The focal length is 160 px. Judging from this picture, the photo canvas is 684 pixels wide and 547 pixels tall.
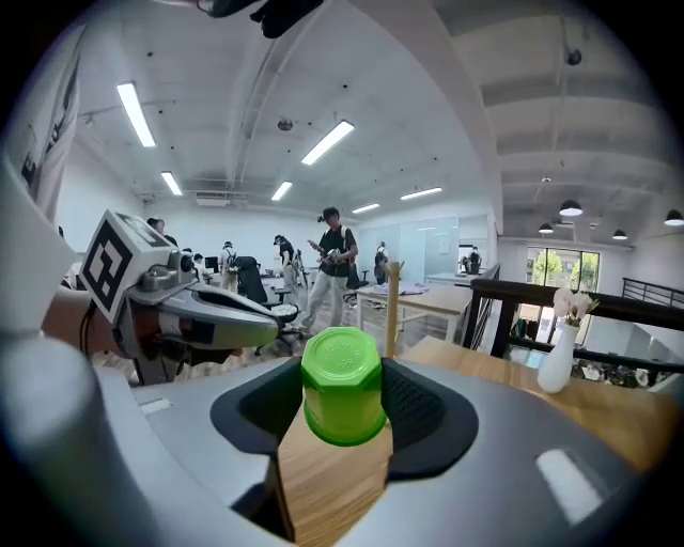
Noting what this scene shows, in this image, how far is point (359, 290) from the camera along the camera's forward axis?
1681 millimetres

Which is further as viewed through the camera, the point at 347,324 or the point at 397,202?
the point at 397,202

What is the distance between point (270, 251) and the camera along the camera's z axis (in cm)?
506.3

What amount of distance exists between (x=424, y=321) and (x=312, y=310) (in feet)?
6.403

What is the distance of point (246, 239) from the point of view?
460.9cm

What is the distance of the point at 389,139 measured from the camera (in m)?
2.723

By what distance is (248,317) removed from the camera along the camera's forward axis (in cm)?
12.5

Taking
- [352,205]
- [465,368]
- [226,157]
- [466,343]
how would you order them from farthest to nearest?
[352,205], [226,157], [466,343], [465,368]

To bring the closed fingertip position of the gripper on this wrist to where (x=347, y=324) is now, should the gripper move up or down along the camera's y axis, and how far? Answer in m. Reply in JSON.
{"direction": "down", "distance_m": 0.747}

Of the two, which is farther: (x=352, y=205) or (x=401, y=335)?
(x=352, y=205)

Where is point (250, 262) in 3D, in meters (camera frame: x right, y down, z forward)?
(-1.088, -0.176, 1.773)

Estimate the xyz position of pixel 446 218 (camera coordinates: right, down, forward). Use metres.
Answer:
(3.204, -1.796, 4.264)

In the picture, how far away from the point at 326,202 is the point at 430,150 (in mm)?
3814

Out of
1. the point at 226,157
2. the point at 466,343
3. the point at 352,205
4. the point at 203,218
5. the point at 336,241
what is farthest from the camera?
the point at 352,205

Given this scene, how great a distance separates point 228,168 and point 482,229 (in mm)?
7018

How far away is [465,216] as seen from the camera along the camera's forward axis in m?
3.828

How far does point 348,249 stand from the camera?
2044 millimetres

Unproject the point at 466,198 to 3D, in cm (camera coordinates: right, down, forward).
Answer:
(360.4, -227.9, 368.1)

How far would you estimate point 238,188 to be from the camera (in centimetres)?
392.1

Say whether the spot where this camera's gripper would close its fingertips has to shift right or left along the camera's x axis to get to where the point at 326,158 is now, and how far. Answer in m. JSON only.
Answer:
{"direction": "left", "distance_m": 0.370}

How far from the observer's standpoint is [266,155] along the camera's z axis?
3.064 meters

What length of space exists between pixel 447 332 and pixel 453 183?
16.499 feet

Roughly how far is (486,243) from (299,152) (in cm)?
568.3

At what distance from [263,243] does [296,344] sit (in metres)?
4.058

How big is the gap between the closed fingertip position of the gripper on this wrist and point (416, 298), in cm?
133.1

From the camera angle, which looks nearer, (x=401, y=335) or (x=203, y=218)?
(x=401, y=335)

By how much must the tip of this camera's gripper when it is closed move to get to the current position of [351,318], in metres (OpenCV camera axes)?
(0.181, 0.715, 2.776)
